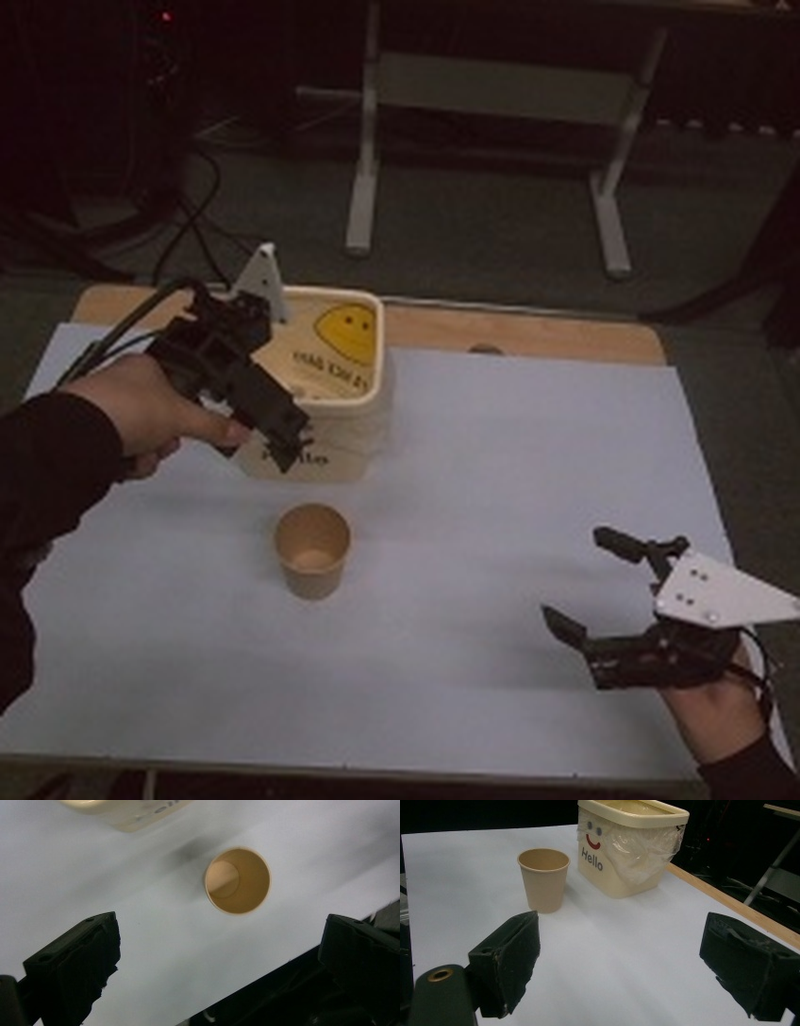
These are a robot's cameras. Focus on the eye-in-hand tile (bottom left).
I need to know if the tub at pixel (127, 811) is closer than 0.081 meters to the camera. no
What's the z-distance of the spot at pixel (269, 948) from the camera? approx. 33.4 centimeters
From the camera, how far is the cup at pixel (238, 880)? approx. 30.0 centimeters
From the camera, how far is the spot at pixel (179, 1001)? approx. 33.0 centimeters
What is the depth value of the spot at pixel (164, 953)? approx. 30.9 centimeters
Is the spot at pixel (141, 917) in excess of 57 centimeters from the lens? no
